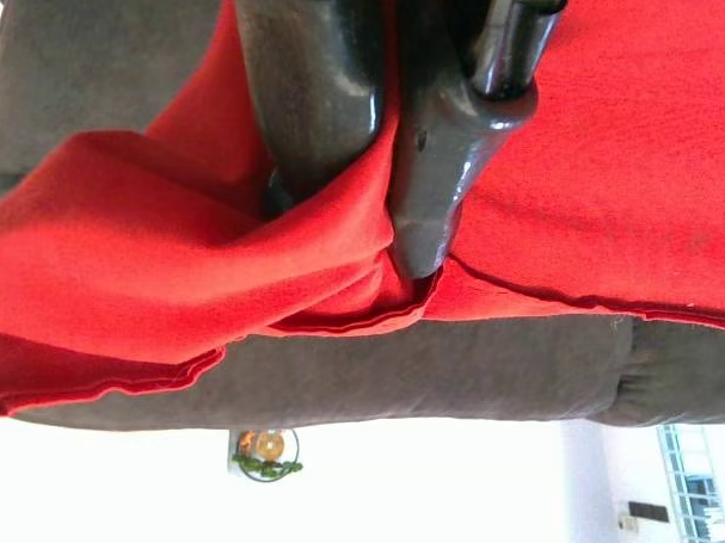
Tell which is farther away: the spot at (278, 253) or the spot at (587, 229).
1. the spot at (278, 253)
2. the spot at (587, 229)
2. the spot at (587, 229)
I'd like the distance from the camera to the spot at (196, 408).
1. 238 mm
2. 1280 mm
3. 416 mm
4. 730 mm
3. 416 mm
What's the length of the vector from the spot at (13, 124) to the spot at (527, 337)?
1. 1014 mm
2. 522 mm
2. 522 mm
i need the depth for the spot at (13, 124)
1. 407 mm
2. 191 mm
1. 407 mm
